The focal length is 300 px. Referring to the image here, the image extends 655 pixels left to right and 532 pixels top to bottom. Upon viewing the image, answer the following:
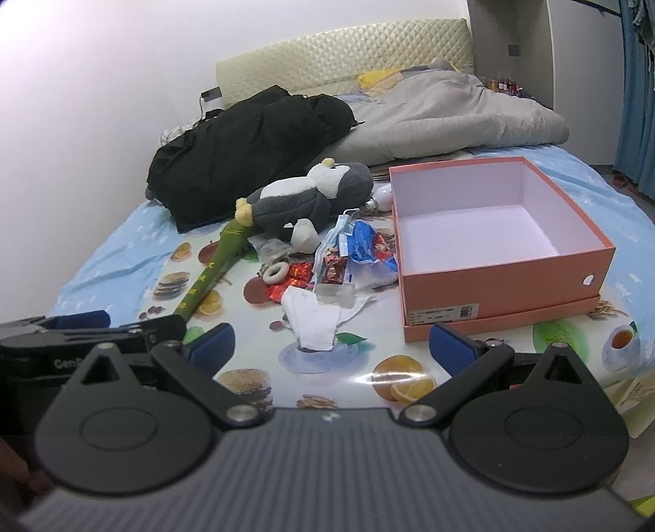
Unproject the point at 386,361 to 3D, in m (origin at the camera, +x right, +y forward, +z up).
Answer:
(0.071, 0.384, -0.144)

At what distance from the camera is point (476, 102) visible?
113.4 centimetres

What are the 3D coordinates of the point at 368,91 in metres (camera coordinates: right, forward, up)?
(0.192, 1.492, 0.884)

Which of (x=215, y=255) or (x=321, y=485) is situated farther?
(x=215, y=255)

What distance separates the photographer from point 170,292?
608mm

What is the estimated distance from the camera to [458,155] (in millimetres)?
867

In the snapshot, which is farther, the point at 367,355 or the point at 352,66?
the point at 352,66

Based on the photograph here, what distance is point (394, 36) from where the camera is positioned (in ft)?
5.343

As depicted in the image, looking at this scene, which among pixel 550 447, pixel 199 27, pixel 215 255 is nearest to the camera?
pixel 550 447

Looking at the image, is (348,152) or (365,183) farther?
(348,152)

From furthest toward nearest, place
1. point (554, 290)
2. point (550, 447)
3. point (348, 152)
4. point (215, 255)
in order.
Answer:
point (348, 152) > point (215, 255) > point (554, 290) > point (550, 447)

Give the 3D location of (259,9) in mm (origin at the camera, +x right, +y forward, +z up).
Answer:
(-528, 1620, 1758)

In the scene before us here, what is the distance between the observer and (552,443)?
3.8cm

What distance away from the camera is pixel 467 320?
1.199 ft

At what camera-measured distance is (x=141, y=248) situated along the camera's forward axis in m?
0.810

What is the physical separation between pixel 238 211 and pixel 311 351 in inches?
13.93

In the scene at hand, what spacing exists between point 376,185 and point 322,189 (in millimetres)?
197

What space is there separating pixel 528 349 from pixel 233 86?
2.316 m

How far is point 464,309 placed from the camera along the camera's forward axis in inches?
13.98

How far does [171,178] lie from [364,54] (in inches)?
63.75

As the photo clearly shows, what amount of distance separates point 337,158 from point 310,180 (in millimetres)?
189

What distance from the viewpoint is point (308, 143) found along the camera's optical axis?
779 millimetres

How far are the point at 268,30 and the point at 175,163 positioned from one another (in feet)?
5.287
